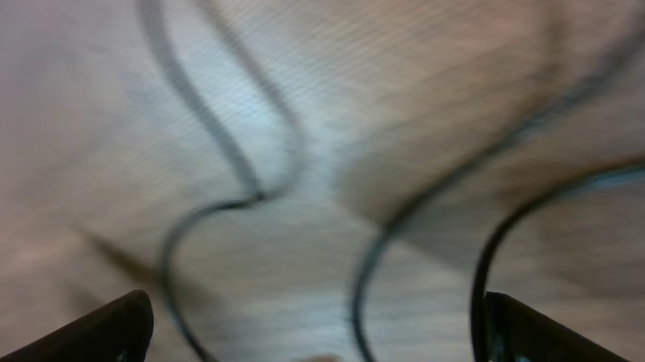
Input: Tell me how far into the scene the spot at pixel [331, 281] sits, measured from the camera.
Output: Approx. 15.8 centimetres.
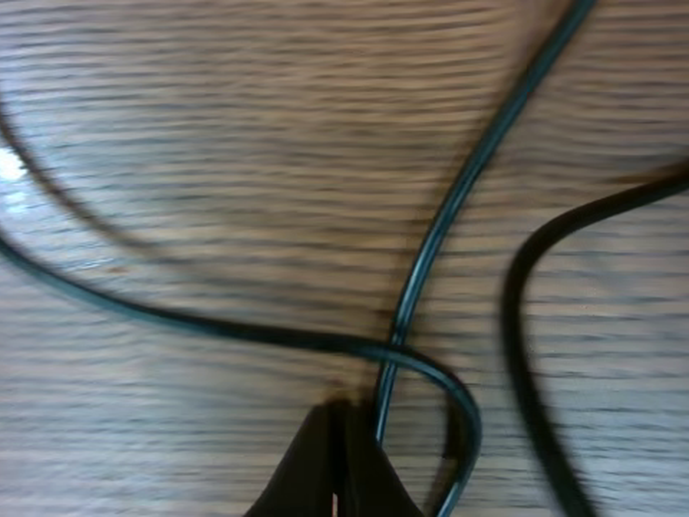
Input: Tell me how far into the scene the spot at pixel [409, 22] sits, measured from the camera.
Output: Approx. 8.2 centimetres.
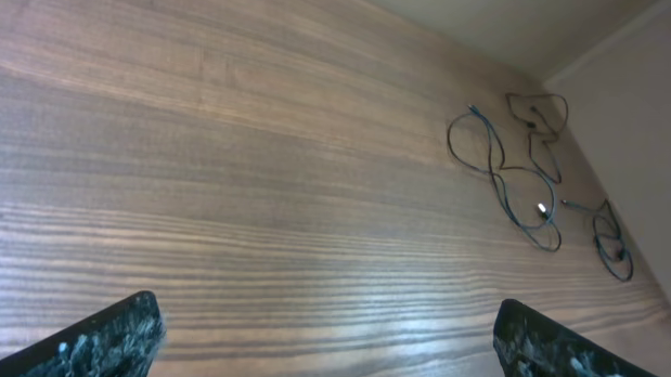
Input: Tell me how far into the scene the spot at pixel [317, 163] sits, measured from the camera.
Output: Approx. 42.4 centimetres.
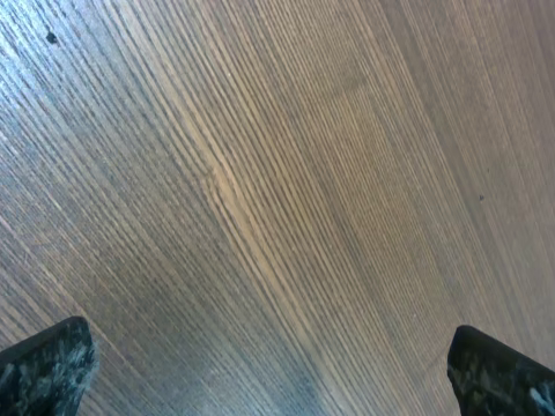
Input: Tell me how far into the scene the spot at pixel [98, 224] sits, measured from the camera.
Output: Approx. 12.6 centimetres.
